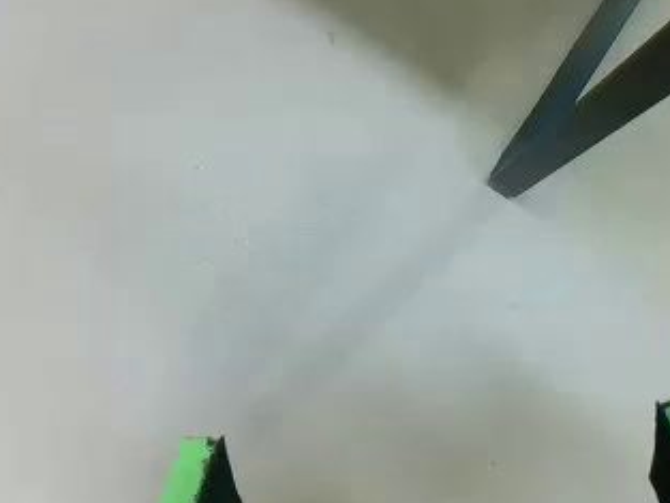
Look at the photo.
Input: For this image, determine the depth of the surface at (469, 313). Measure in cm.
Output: Looks like 25.2 centimetres.
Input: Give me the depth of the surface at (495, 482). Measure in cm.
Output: About 24.7 centimetres.
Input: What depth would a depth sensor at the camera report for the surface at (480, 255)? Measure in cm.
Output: 25.4 centimetres, roughly.
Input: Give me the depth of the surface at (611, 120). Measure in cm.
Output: I'd say 16.4 centimetres.
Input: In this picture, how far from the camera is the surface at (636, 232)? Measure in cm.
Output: Around 25.6 centimetres.
